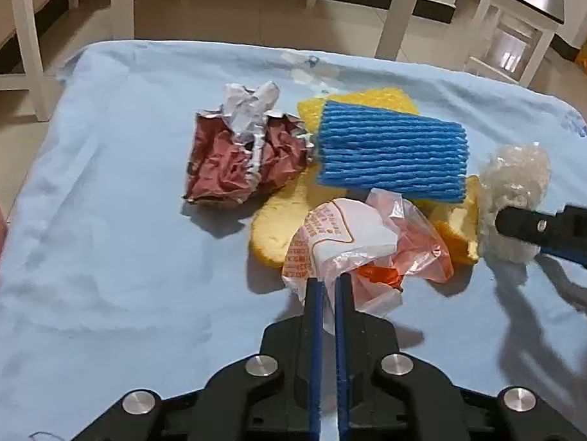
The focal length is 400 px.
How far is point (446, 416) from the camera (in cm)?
6.2
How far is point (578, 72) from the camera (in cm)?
220.4
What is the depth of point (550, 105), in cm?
37.8
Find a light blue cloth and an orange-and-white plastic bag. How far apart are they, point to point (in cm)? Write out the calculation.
Light blue cloth: pixel (120, 288), depth ≈ 16.7 cm
Orange-and-white plastic bag: pixel (381, 239), depth ≈ 15.1 cm
Gap across the image ≈ 12.4 cm
Depth gap = 16.7 − 15.1 = 1.6 cm
Distance = √(gap across the image² + depth gap²) = √(12.4² + 1.6²) = 12.5 cm
